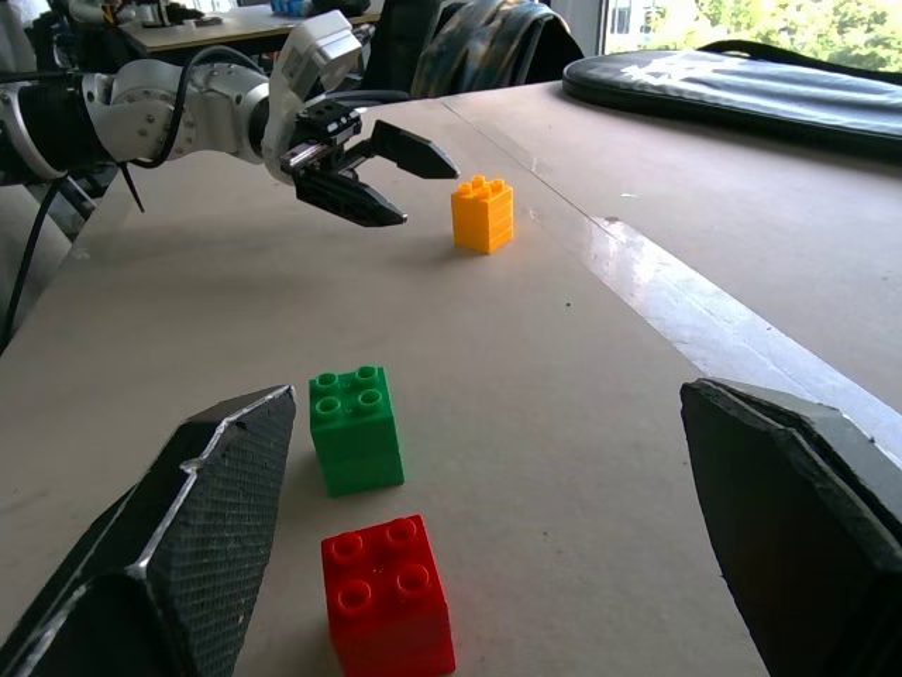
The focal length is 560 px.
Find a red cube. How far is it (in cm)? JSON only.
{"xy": [389, 626], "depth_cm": 14.2}
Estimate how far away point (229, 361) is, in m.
0.295
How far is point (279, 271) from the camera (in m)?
0.372
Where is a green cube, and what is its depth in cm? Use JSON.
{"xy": [353, 416], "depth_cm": 20.6}
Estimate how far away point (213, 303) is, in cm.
34.5
